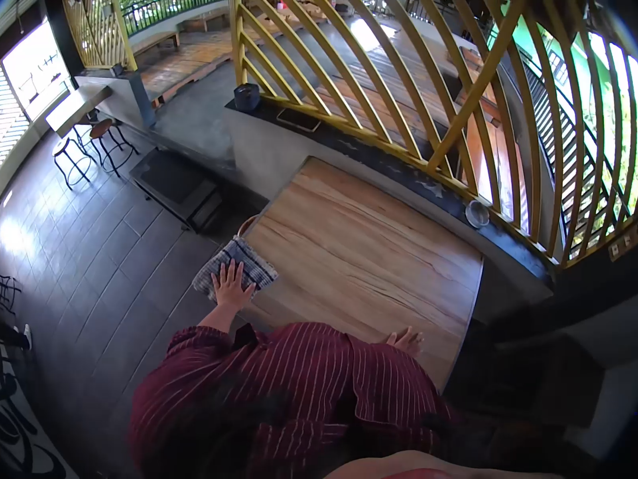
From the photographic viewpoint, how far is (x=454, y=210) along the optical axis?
810mm

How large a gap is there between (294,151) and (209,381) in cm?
94.4

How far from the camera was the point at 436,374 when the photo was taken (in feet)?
2.026

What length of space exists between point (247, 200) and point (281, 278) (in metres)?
1.179

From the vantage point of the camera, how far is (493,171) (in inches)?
27.48

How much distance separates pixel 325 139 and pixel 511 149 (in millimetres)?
700

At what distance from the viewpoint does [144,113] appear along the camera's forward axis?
4.626ft

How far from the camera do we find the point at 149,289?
4.269 ft

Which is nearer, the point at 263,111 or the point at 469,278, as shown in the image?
the point at 469,278

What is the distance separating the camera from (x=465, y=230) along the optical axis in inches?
31.89

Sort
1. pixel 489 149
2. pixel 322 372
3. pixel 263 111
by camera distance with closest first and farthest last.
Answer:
pixel 322 372, pixel 489 149, pixel 263 111

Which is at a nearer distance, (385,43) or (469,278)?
(385,43)

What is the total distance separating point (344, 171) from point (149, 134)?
1.769 metres

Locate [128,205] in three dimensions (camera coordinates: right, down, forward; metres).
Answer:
(-1.648, -0.288, 1.637)

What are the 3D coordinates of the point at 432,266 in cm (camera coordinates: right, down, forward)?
(40.0, 9.5, 79.3)

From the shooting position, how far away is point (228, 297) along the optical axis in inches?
24.99

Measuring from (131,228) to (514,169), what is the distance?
241.3 centimetres

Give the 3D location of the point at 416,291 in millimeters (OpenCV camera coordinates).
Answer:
(311, 165, 727)

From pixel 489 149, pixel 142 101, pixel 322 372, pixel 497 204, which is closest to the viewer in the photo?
pixel 322 372

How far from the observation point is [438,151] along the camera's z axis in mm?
756

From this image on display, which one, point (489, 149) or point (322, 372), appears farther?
point (489, 149)

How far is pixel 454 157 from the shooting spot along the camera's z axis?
3.779ft

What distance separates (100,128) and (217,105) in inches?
48.76
